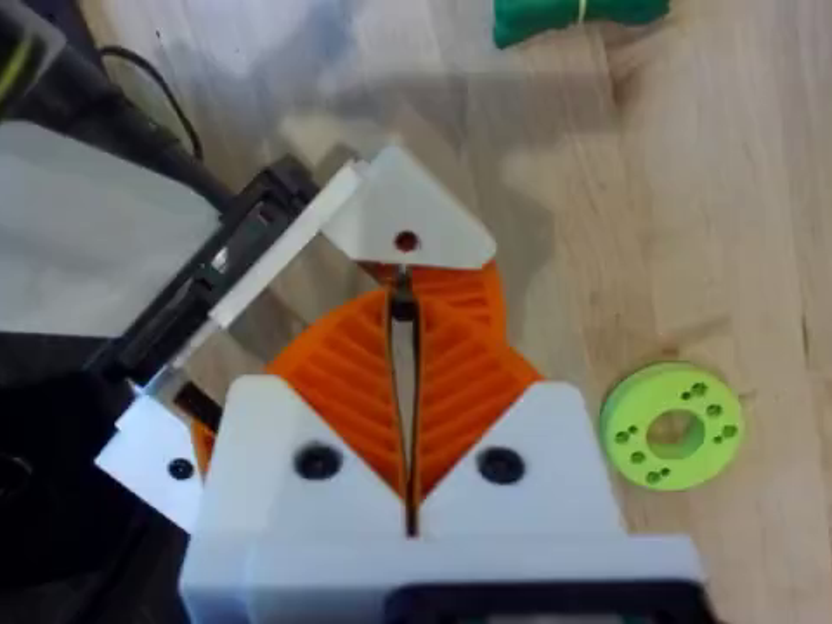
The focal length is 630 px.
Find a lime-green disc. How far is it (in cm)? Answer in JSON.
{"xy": [671, 389], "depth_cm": 41.9}
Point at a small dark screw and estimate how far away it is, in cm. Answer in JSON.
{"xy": [501, 468], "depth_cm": 11.8}
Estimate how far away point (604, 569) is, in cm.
9.7
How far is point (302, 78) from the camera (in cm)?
38.9
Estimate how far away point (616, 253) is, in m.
0.41
